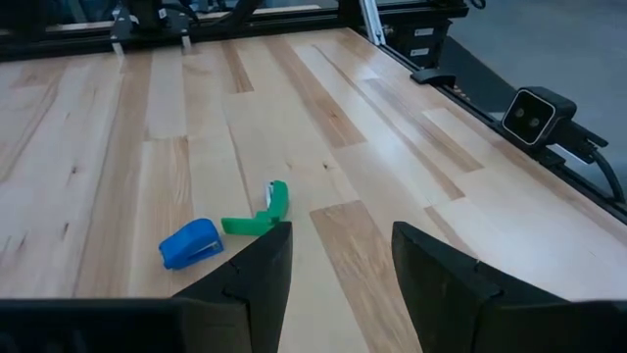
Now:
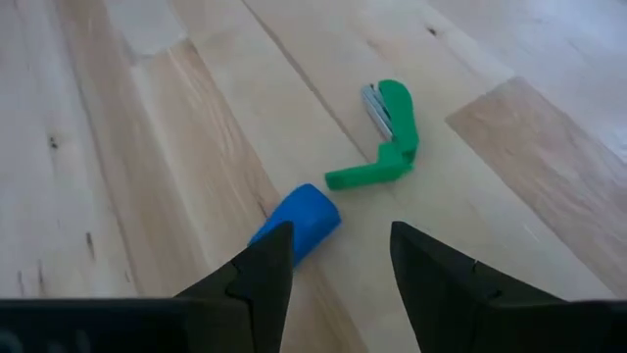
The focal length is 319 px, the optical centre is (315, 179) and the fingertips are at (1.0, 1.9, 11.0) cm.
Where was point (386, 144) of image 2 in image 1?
[263, 211]
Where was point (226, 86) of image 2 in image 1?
[194, 166]
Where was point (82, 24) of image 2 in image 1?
[129, 110]
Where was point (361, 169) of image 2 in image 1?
[244, 220]
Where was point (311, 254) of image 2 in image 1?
[195, 262]
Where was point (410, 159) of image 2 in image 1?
[275, 222]
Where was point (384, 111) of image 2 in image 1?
[270, 195]
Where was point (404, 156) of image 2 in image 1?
[272, 220]
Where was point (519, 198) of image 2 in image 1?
[330, 261]
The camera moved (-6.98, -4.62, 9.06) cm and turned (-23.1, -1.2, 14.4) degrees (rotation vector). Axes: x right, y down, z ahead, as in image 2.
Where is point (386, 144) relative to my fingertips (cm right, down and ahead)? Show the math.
Same point in image 1: (263, 211)
Lens distortion: small
Without the rotation = (263, 211) rotated by (23.1, 1.2, -14.4) degrees = (261, 93)
Shift in x = 261 - 386 = -125 px
Pixels from centre = 261 - 315 = -54 px
Depth = (focal length * move right - pixels from centre * move ahead) / shift = (319 * (-6.98) - (-54) * 9.06) / (-125) = (-2226.62 - (-489.24)) / (-125) = -1737.38 / (-125) = 13.9 cm
Right of the camera = (x - centre x) * depth / focal length = (386 - 315) * 13.9 / 319 = 3.1 cm
Down from the camera = (y - centre y) * depth / focal length = (144 - 179) * 13.9 / 319 = -1.5 cm
Offset = (right, down, depth) - fingertips = (3.1, -1.5, 13.9) - (1.0, 1.9, 11.0) = (2.1, -3.4, 2.9) cm
If I closed now, would that point be between the fingertips? no
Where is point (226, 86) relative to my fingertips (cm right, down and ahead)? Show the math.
Same point in image 1: (194, 166)
Lens distortion: small
Without the rotation = (194, 166) rotated by (23.1, 1.2, -14.4) degrees = (175, 64)
Shift in x = 175 - 226 = -51 px
Pixels from centre = 175 - 315 = -140 px
Depth = (focal length * move right - pixels from centre * move ahead) / shift = (319 * (-6.98) - (-140) * 9.06) / (-51) = (-2226.62 - (-1268.4)) / (-51) = -958.22 / (-51) = 18.8 cm
Right of the camera = (x - centre x) * depth / focal length = (226 - 315) * 18.8 / 319 = -5.2 cm
Down from the camera = (y - centre y) * depth / focal length = (86 - 179) * 18.8 / 319 = -5.5 cm
Offset = (right, down, depth) - fingertips = (-5.2, -5.5, 18.8) - (1.0, 1.9, 11.0) = (-6.2, -7.4, 7.8) cm
If I closed now, would that point be between the fingertips? no
